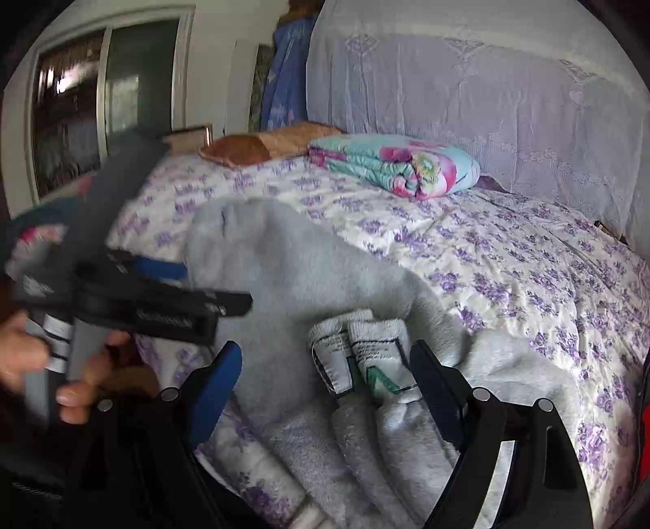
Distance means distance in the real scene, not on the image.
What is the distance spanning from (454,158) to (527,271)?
0.432 m

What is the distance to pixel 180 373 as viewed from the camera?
0.190 meters

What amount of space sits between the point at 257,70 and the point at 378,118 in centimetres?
115.3

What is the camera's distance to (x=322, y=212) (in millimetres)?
440

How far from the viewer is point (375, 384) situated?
13.8cm

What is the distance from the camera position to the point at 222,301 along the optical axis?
5.77 inches

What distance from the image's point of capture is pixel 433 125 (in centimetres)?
77.2

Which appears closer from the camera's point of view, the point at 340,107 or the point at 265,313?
the point at 265,313

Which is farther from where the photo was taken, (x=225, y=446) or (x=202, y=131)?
(x=202, y=131)

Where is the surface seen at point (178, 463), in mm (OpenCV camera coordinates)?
(-37, 47, 42)

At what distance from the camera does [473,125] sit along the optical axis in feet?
2.173

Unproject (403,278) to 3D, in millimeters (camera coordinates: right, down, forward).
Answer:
(80, 1, 252)

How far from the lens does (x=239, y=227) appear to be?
11.05 inches

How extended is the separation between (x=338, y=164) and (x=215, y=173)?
0.361 meters

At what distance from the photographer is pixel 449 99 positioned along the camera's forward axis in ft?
2.190

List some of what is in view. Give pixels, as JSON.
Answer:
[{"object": "window", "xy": [106, 97]}]

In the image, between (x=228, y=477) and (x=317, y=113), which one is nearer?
(x=228, y=477)

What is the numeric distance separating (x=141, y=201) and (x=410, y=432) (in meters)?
0.631
